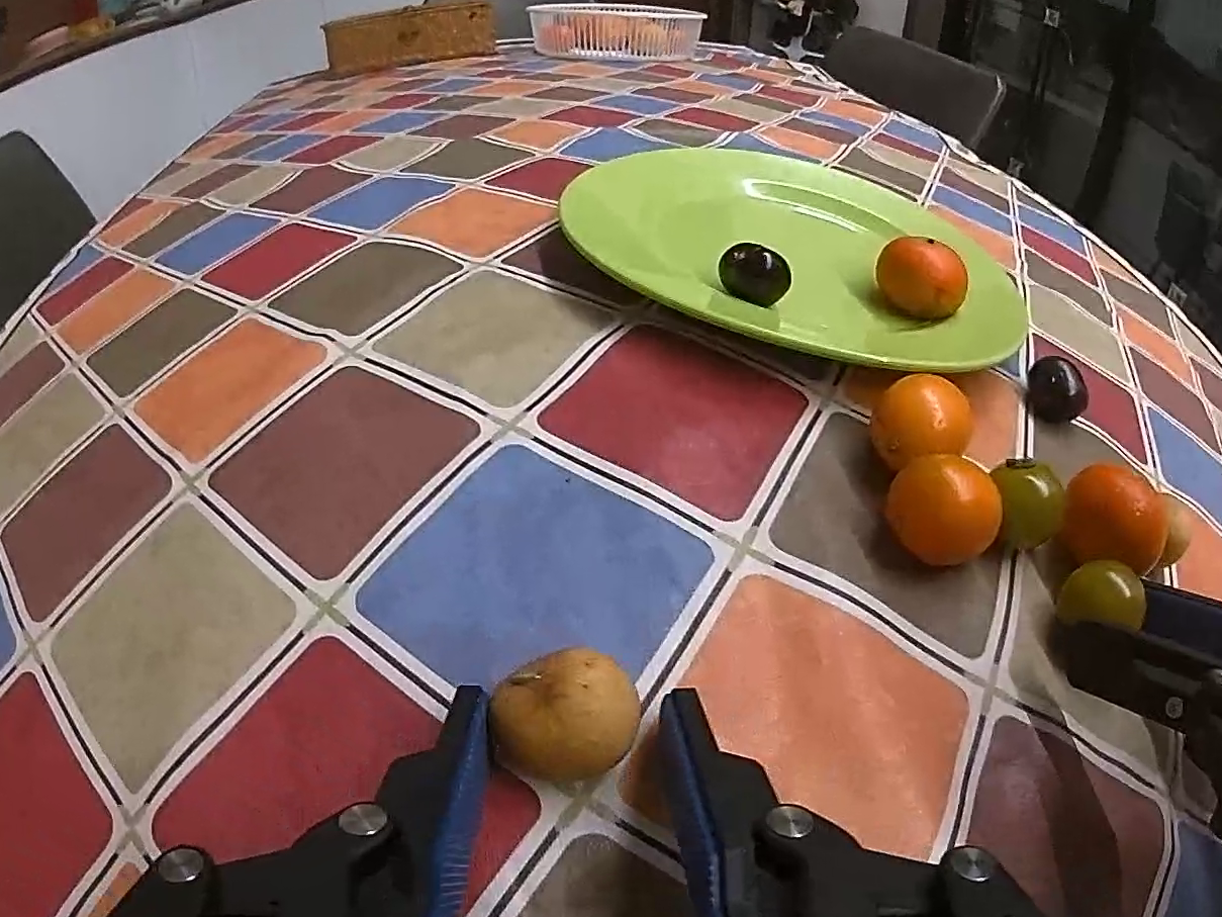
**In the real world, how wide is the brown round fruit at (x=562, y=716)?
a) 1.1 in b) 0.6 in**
a

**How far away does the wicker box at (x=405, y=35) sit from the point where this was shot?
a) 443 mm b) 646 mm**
b

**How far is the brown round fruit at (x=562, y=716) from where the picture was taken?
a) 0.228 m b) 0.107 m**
b

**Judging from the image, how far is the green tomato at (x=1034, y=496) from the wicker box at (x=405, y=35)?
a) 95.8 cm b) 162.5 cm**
a

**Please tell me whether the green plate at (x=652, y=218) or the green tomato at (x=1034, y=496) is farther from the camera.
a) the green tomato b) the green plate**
b

